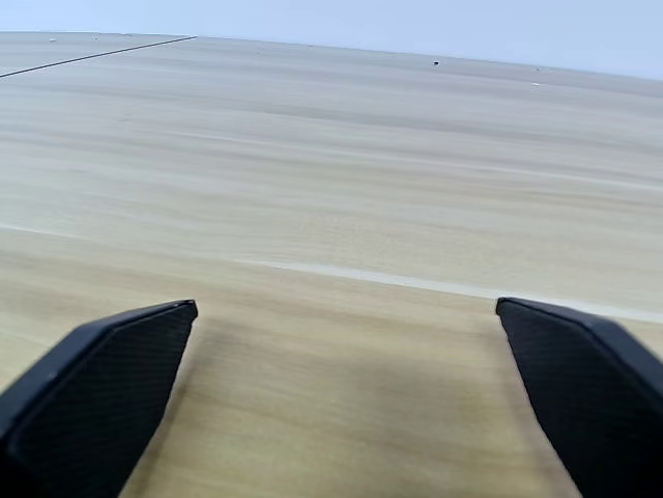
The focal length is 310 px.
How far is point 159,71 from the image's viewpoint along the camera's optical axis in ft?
1.12

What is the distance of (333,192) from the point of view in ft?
0.57

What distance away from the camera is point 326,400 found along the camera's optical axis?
0.09 meters

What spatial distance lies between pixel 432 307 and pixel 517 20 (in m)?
0.51

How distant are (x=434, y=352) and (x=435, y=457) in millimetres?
31

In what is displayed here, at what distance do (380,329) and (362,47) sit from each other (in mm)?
517

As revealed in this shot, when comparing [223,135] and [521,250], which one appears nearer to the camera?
[521,250]

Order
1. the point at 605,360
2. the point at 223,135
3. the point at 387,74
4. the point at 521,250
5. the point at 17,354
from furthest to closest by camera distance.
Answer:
the point at 387,74 → the point at 223,135 → the point at 521,250 → the point at 17,354 → the point at 605,360

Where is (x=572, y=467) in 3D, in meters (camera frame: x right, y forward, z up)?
(0.051, 0.067, -0.043)

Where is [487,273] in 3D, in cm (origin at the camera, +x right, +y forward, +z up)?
(6.3, 13.2, -0.2)

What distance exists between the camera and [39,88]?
28.6 cm

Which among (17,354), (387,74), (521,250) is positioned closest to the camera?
(17,354)

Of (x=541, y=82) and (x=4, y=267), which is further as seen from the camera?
(x=541, y=82)

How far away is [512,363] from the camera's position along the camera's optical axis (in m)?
0.10

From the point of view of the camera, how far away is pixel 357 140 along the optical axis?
0.23 meters

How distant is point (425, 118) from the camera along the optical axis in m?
0.27

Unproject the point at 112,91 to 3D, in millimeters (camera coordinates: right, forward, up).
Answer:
(-204, 284, 161)

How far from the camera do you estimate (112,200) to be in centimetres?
16.1

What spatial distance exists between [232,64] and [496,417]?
0.44m

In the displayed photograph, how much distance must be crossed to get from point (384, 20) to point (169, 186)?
449 millimetres

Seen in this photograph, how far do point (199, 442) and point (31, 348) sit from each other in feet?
0.22

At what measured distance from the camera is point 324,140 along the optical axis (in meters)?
0.22

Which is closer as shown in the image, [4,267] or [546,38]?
[4,267]
